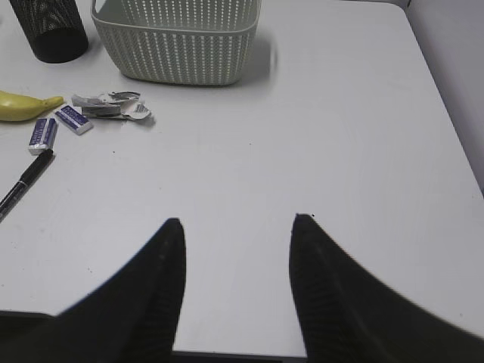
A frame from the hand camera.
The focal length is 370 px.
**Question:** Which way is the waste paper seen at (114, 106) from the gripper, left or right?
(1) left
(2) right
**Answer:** (1) left

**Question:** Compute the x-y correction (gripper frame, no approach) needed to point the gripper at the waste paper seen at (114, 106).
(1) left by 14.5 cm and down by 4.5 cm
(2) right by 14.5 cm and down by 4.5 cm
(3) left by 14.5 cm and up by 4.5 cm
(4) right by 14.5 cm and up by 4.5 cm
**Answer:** (1) left by 14.5 cm and down by 4.5 cm

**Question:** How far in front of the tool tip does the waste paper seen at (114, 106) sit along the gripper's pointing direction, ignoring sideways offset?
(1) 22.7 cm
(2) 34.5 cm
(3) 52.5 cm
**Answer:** (2) 34.5 cm

